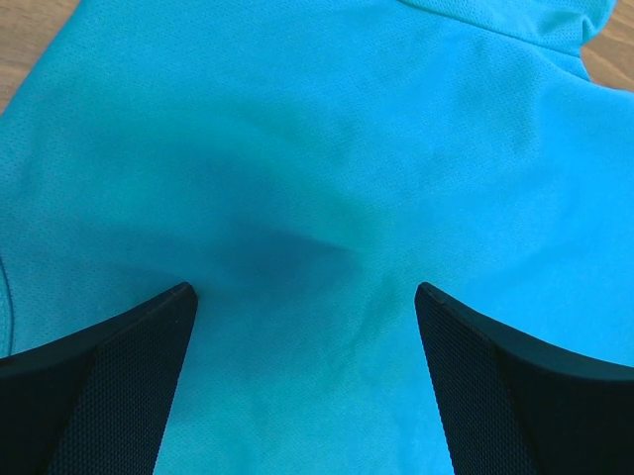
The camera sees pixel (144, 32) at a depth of 130 mm.
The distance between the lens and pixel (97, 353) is 84 mm.
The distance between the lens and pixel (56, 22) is 125 mm.
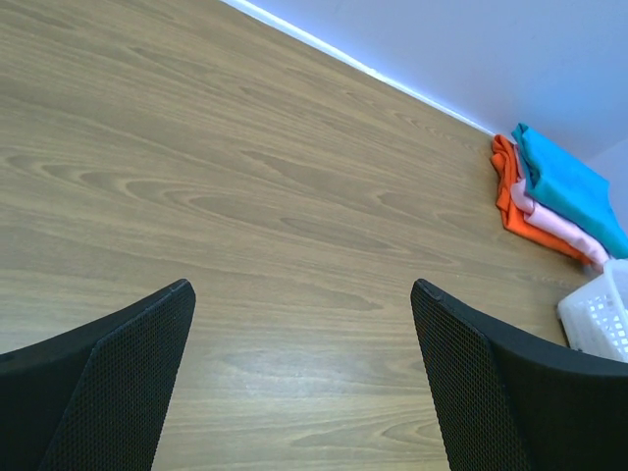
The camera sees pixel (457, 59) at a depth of 629 mm.
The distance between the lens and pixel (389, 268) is 466 mm.
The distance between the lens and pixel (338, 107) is 541 mm.
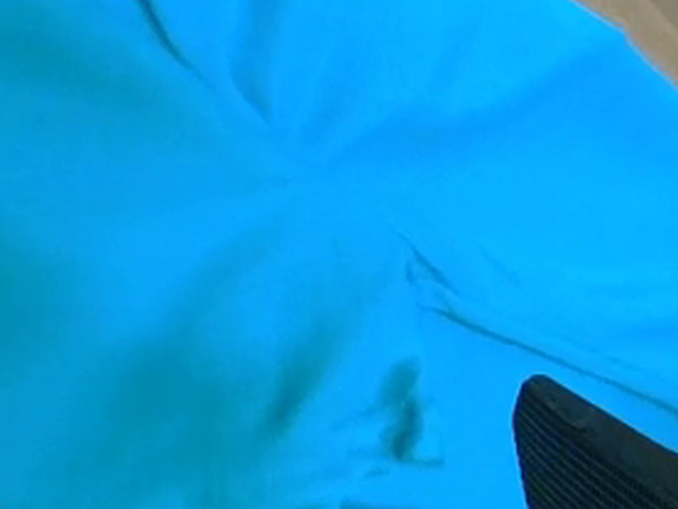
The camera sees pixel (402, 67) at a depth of 256 mm.
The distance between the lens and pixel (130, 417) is 221 mm.
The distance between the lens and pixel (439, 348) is 280 mm.
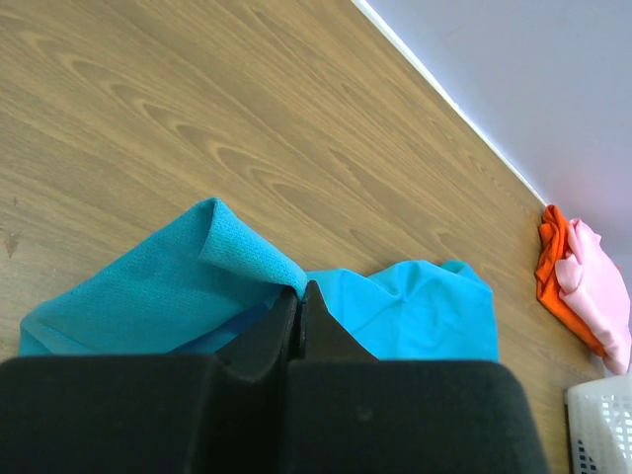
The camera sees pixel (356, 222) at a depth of 404 mm.
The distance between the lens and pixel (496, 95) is 598 mm.
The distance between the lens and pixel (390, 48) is 528 mm.
